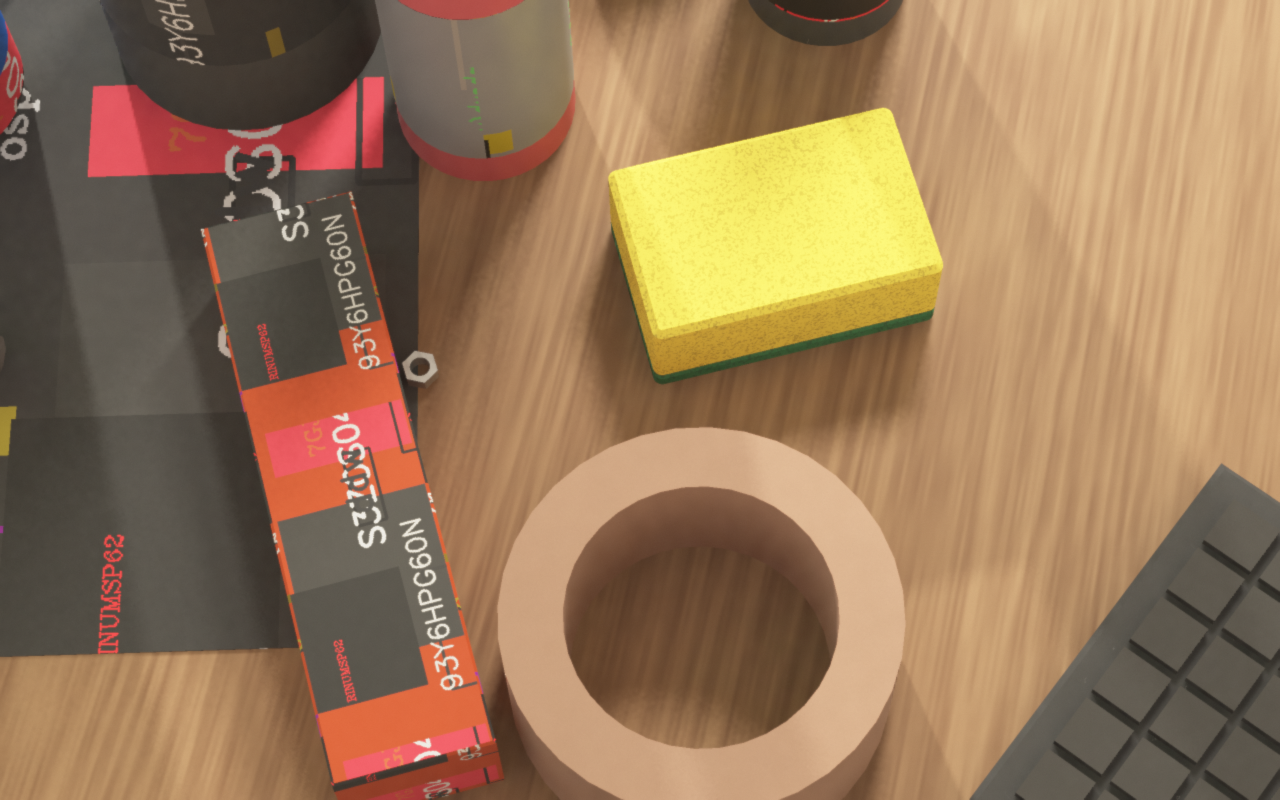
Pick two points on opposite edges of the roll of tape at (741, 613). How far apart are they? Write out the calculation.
Physical size ≈ 11.1 cm
Edge pixels: (498, 613), (904, 613)
Size in the image = 904 − 498 = 406 px
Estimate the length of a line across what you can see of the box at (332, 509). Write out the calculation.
Physical size ≈ 4.6 cm
Edge pixels: (271, 525), (428, 486)
Size in the image = √((428 − 271)² + (525 − 486)²) = 162 px
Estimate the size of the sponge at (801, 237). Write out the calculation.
Physical size ≈ 9.2 cm
Edge pixels: (625, 280), (923, 208)
Size in the image = √((923 − 625)² + (280 − 208)²) = 307 px
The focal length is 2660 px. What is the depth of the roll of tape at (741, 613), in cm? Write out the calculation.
Distance = focal length × physical size ÷ size in the image = 2660 × 11.1 ÷ 406 = 72.7 cm
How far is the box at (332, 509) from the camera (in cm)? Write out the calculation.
Distance = focal length × physical size ÷ size in the image = 2660 × 4.6 ÷ 162 = 75.5 cm
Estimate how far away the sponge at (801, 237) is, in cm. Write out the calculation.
Distance = focal length × physical size ÷ size in the image = 2660 × 9.2 ÷ 307 = 79.7 cm
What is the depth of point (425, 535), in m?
0.751
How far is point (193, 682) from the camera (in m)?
0.776
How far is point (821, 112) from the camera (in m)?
0.849
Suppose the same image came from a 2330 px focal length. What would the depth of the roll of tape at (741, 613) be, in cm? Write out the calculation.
Distance = focal length × physical size ÷ size in the image = 2330 × 11.1 ÷ 406 = 63.7 cm
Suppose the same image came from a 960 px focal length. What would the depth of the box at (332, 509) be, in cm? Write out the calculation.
Distance = focal length × physical size ÷ size in the image = 960 × 4.6 ÷ 162 = 27.3 cm
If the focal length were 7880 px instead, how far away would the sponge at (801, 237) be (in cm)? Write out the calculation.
Distance = focal length × physical size ÷ size in the image = 7880 × 9.2 ÷ 307 = 236.1 cm
